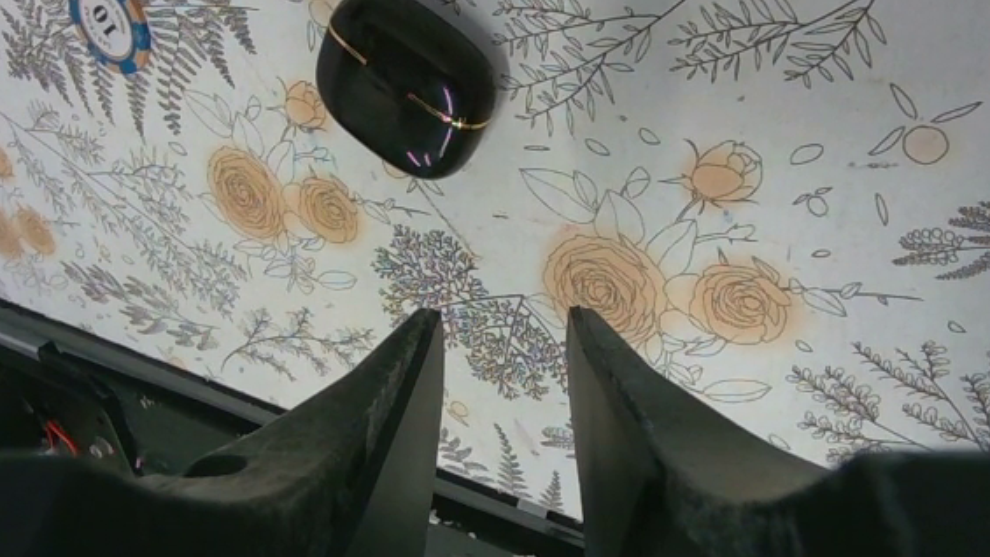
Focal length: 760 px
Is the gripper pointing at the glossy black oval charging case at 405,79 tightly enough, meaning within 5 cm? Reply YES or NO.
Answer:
YES
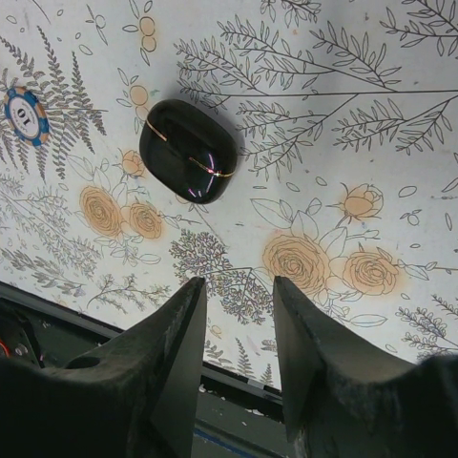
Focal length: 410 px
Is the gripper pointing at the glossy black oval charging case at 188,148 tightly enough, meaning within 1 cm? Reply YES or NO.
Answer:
NO
